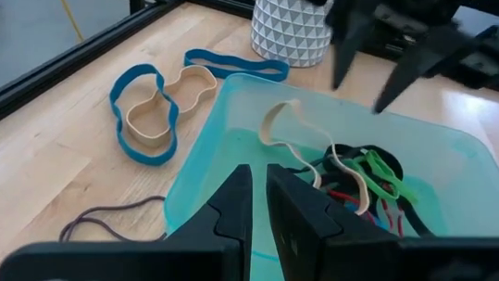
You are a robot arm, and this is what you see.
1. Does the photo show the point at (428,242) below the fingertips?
yes
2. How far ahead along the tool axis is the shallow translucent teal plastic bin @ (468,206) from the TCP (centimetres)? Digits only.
14.2
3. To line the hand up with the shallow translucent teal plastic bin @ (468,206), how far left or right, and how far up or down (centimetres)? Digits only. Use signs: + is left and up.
[-21.7, -11.7]
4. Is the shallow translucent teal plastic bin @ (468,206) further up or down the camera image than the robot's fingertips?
down
